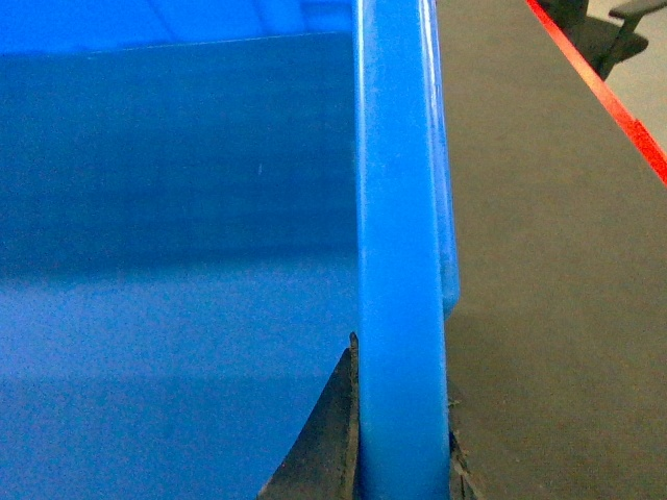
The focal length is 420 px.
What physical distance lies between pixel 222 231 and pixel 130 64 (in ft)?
0.402

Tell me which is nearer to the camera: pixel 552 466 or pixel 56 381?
pixel 56 381

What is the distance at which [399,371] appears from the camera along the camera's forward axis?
7.2 cm

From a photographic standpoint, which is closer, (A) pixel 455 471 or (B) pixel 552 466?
(A) pixel 455 471

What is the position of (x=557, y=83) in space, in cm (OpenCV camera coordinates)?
(36.5, -29.5, 70.0)

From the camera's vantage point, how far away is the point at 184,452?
224 mm

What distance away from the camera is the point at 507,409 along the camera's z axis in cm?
35.2

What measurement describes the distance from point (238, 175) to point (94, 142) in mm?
101

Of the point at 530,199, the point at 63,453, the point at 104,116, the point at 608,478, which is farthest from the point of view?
the point at 530,199

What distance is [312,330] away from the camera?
23.6 cm

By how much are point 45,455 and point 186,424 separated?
0.081m

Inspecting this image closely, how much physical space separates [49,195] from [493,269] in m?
0.399

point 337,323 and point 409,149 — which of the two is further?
point 337,323

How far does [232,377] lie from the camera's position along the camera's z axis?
23.3 cm

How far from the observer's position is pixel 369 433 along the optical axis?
7.1 cm

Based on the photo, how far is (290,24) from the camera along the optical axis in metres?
0.249

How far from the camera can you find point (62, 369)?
0.244 m

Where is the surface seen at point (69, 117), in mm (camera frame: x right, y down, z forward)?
(-177, -92, 271)

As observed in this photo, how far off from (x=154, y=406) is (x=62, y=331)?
0.077 metres

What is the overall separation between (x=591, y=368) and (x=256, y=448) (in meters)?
0.311

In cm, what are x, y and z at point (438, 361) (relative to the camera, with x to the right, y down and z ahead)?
(1.7, 1.8, 7.2)

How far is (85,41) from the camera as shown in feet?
0.845

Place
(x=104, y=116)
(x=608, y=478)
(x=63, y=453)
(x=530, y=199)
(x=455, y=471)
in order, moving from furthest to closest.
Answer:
(x=530, y=199), (x=608, y=478), (x=104, y=116), (x=63, y=453), (x=455, y=471)
